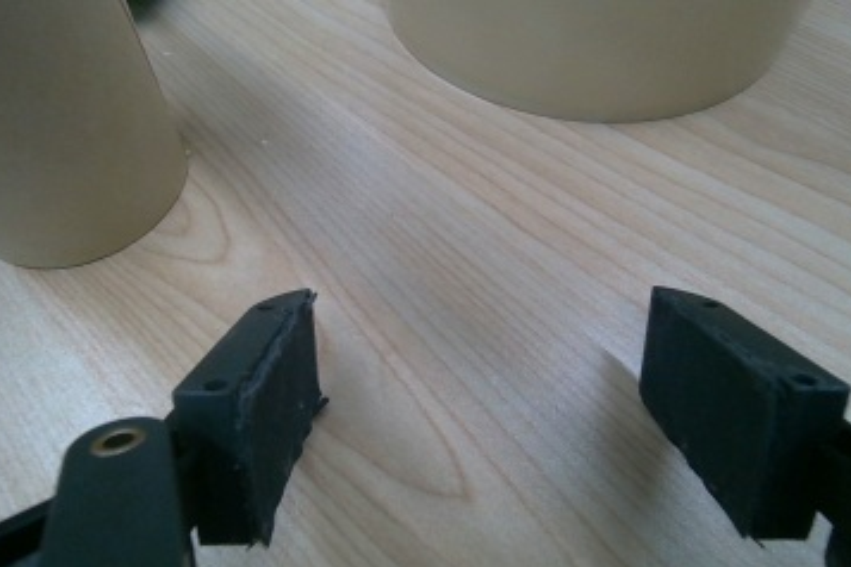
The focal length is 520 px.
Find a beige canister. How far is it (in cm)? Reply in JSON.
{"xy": [597, 46], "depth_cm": 12.6}
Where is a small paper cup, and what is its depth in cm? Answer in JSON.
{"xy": [39, 132], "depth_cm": 9.4}
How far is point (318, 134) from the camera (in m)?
0.14
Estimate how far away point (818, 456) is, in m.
0.06
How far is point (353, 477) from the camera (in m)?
0.10
